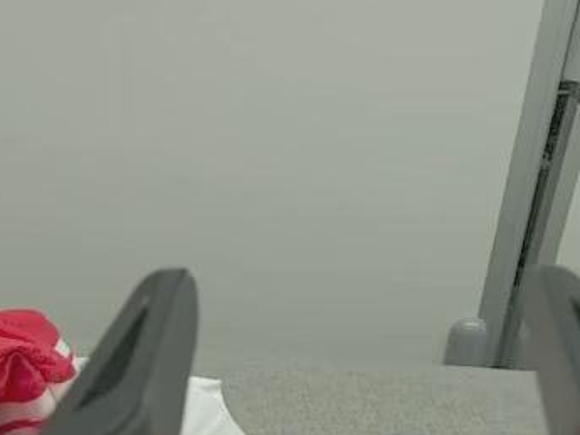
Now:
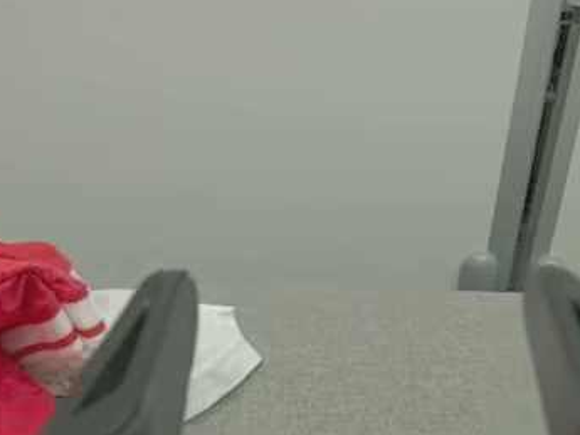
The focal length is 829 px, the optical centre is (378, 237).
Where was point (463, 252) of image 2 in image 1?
[452, 318]
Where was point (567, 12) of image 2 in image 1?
[564, 84]
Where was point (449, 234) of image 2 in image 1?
[439, 300]
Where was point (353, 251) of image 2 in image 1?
[343, 311]
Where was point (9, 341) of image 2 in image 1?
out of view
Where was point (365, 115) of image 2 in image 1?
[361, 178]
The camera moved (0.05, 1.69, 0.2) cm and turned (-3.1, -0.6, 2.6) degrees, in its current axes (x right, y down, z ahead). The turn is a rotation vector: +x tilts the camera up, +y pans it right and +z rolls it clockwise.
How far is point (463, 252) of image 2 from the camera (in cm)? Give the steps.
Same point in image 1: (452, 318)
Lens distortion: small
Without the rotation = (452, 318) rotated by (3.1, 0.6, -2.6) degrees = (463, 269)
Disparity in y = 269 − 252 = 17 px
Pixels from centre = 269 − 237 = 32 px
Depth = (focal length × move down − pixels from centre × move ahead) ÷ disparity = (829 × 1.69 − 32 × 0.2) ÷ 17 = (1401.01 − 6.4) ÷ 17 = 1394.61 ÷ 17 = 82.0 cm
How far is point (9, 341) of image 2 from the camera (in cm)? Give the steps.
Same point in image 1: out of view, so can't triangulate
Depth ≈ 28.9 cm
